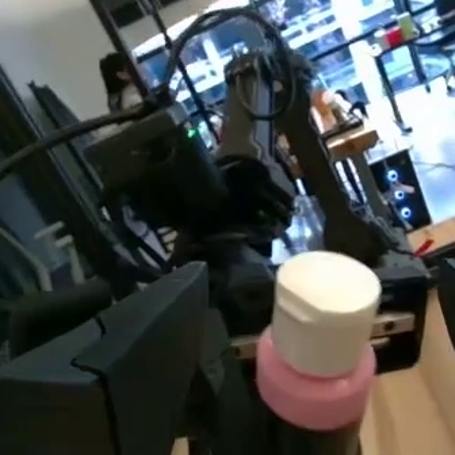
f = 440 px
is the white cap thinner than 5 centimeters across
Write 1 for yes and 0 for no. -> 1
